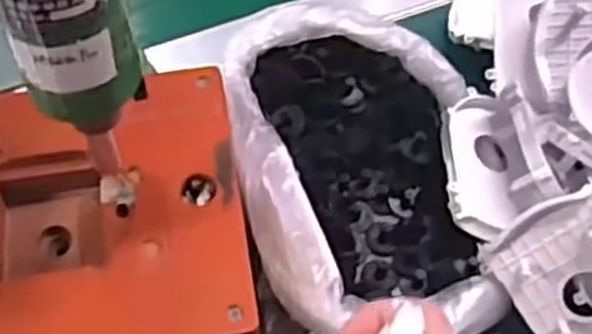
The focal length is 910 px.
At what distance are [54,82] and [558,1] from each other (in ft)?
0.991

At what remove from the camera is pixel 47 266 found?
46.1 centimetres

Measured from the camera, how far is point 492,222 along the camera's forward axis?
18.56 inches

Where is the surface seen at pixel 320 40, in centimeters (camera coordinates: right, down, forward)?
(1.4, -7.2, 52.0)

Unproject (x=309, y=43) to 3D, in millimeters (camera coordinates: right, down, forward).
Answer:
(8, -71, 520)

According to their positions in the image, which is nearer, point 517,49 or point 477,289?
point 477,289

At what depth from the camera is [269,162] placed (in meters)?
0.465

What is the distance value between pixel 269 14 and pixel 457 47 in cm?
12.1

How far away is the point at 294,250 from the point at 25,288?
12.6 cm

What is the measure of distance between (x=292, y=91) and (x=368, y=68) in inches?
1.95

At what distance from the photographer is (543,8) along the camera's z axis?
0.506m

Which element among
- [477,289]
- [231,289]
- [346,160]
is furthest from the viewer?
[346,160]

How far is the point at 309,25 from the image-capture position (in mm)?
513

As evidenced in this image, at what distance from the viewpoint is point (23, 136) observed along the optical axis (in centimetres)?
46.2

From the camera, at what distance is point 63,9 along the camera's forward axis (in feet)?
0.959

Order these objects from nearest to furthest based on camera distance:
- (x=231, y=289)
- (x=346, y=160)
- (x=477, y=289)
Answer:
(x=231, y=289) < (x=477, y=289) < (x=346, y=160)

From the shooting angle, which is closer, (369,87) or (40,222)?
(40,222)

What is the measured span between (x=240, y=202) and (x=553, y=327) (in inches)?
6.53

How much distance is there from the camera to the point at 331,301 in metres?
0.426

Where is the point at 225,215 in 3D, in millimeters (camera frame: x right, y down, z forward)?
(-34, 23, 436)

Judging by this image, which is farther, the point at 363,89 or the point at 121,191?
the point at 363,89

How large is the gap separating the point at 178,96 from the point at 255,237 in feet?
0.278

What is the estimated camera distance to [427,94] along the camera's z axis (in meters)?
0.531
